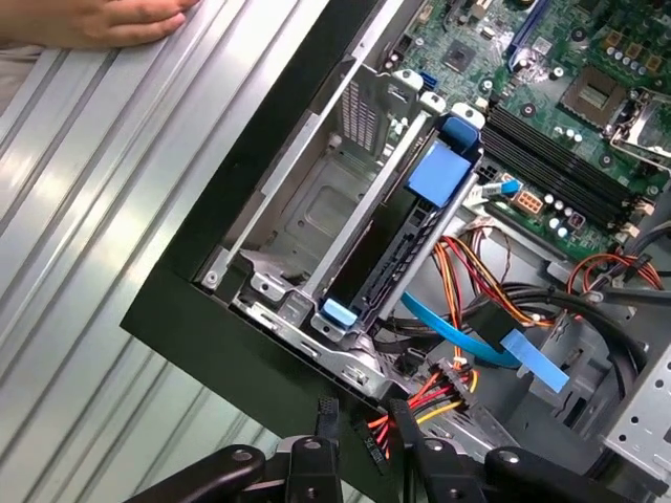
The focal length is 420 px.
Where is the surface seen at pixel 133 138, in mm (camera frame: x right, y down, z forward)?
(-180, -106, 368)

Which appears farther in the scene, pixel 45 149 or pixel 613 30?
pixel 45 149

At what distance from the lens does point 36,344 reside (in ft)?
1.209

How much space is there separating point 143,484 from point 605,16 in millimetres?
558

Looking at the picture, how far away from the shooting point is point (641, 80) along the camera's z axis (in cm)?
33.1

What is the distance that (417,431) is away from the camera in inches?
4.78

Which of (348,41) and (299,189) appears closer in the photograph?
(348,41)

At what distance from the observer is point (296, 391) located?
18.5cm

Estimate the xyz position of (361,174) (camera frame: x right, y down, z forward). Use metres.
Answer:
(0.022, -0.070, 0.353)

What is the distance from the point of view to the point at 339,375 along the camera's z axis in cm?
18.8

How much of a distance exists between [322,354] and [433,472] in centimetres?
9.7

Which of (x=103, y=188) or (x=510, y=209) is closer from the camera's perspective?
(x=510, y=209)

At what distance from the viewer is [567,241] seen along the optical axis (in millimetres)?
333

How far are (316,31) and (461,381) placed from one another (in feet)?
0.563

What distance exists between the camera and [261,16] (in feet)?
1.200

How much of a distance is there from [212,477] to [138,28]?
1.251 feet

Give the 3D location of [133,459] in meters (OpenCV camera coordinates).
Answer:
(-0.179, 0.180, 0.364)

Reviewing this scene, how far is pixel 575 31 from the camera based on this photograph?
0.333 meters

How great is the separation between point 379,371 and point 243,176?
4.27 inches

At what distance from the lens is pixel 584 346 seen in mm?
289

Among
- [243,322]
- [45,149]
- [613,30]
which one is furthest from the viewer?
[45,149]

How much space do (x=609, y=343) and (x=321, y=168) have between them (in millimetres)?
246

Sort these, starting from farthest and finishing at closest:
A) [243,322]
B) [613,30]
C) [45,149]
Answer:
[45,149] → [613,30] → [243,322]
